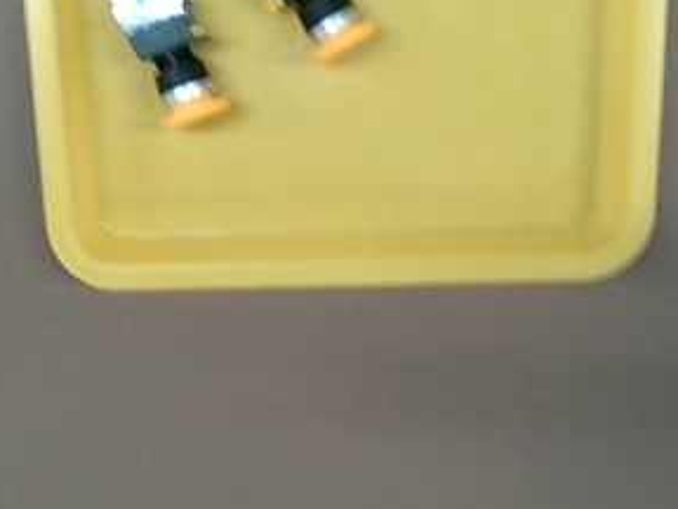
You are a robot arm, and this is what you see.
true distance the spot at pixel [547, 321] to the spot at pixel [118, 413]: 10 inches
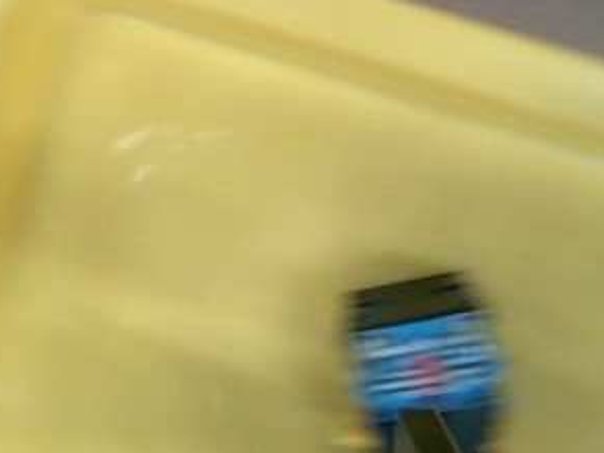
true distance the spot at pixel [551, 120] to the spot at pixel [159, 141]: 4 inches
